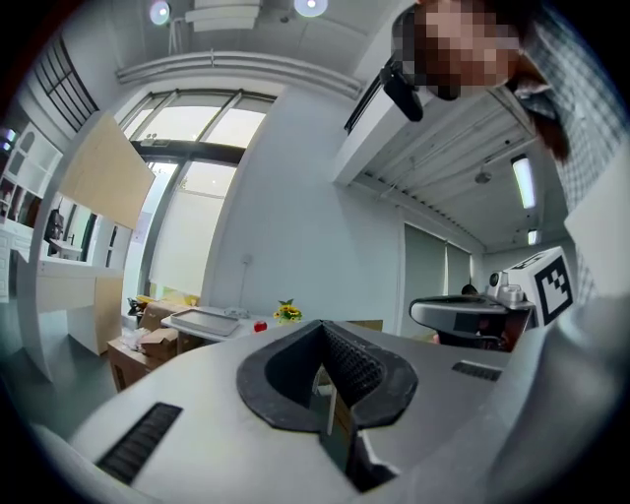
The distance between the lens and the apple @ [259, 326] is 31 in.
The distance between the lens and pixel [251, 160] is 59 in.
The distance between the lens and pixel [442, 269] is 101 in.
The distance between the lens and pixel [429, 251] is 97 in.
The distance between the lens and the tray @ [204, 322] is 28 in.
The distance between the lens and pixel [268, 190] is 60 in.
